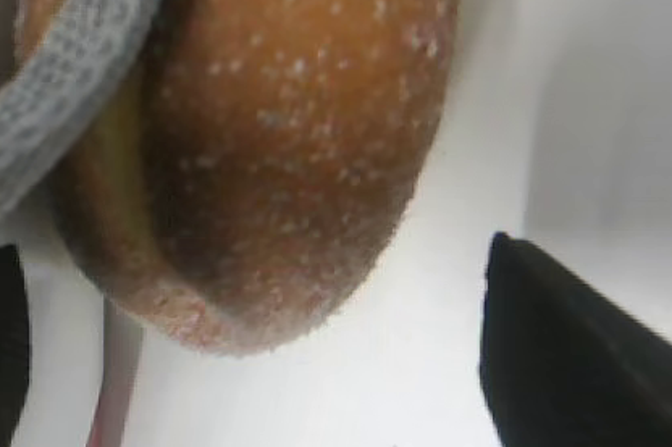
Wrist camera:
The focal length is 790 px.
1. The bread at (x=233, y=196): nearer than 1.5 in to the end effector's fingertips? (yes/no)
yes
